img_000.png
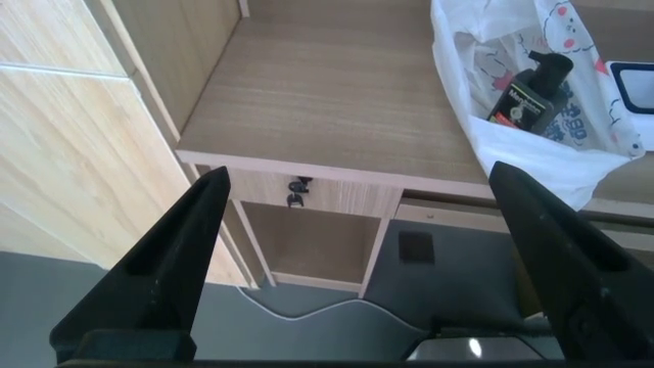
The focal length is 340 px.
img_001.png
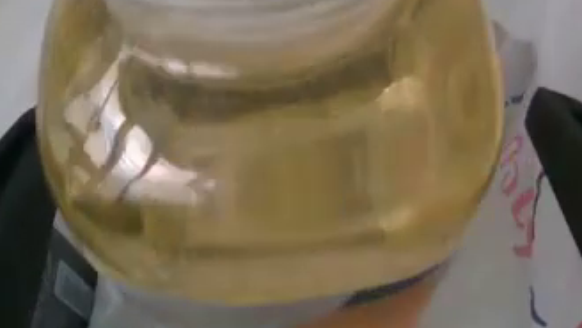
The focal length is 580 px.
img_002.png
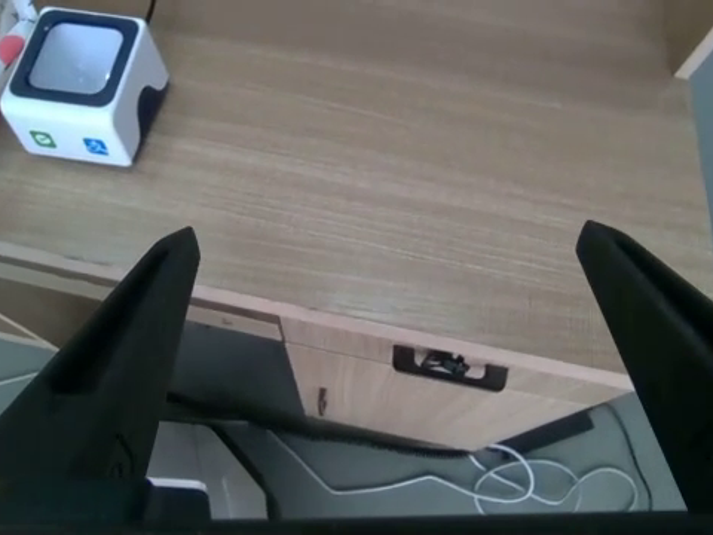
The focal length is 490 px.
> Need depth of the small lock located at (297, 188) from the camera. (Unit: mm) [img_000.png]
481 mm
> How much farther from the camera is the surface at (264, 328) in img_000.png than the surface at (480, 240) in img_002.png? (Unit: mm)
580 mm
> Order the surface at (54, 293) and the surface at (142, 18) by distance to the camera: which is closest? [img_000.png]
The surface at (142, 18)
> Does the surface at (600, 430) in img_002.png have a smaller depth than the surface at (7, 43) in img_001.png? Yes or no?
No
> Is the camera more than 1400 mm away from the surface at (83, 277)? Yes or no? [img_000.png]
No
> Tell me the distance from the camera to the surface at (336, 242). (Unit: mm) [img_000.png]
999 mm
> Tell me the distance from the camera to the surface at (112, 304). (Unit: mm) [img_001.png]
184 mm
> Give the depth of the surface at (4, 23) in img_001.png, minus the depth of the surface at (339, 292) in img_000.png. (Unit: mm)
-775 mm
